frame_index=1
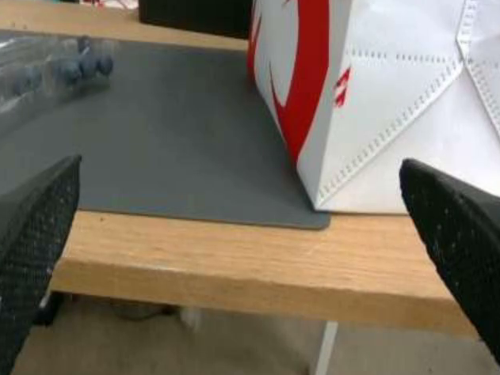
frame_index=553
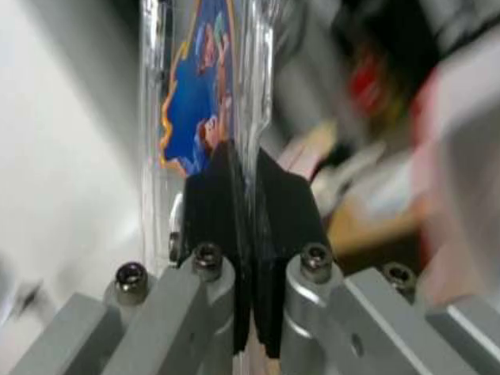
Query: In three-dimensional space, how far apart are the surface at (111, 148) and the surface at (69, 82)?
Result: 13.6 centimetres
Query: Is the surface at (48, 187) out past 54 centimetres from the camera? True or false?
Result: True
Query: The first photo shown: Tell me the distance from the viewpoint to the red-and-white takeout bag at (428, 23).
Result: 26.8 centimetres
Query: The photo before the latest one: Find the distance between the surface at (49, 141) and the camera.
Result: 33.5 centimetres
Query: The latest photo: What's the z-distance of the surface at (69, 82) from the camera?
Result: 75.4 centimetres
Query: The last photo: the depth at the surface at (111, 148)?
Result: 81.1 centimetres
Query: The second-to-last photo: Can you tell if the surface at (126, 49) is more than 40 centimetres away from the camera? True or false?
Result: True
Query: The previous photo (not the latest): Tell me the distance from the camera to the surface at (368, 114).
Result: 28.3 centimetres
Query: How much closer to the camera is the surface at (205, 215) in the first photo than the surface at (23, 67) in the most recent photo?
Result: 49.0 centimetres
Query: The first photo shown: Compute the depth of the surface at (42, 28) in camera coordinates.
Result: 61.6 centimetres
